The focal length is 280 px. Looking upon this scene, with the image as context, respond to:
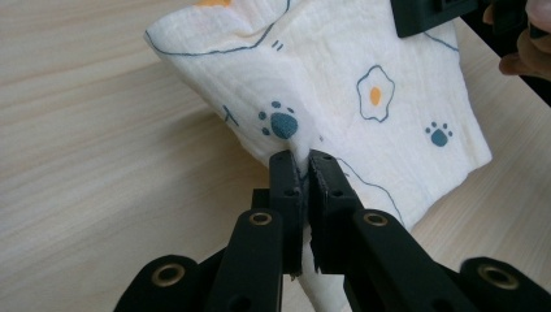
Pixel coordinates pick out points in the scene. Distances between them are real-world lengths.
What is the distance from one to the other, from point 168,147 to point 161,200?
0.032 meters

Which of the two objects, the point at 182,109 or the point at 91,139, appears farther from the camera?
the point at 182,109

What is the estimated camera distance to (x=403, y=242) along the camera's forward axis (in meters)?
0.062

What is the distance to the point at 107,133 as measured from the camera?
6.34 inches

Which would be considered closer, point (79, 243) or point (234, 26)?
point (234, 26)

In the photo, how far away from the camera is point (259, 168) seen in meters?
0.179

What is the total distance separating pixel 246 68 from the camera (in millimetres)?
108

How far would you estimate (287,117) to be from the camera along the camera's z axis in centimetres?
10.8

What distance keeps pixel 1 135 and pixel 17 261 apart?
6.6 cm

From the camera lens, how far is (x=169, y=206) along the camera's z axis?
155 millimetres

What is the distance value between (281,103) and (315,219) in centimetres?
4.7

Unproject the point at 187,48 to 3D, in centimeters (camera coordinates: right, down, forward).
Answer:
(-3.1, -3.8, 9.9)

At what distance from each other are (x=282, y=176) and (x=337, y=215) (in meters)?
0.021

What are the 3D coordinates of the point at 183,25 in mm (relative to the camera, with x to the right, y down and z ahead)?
(-33, -46, 99)

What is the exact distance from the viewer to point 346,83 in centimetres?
14.7

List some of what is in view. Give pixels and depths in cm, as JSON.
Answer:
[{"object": "cloth", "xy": [338, 83], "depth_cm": 14.5}]

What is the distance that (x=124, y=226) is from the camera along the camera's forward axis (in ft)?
0.476
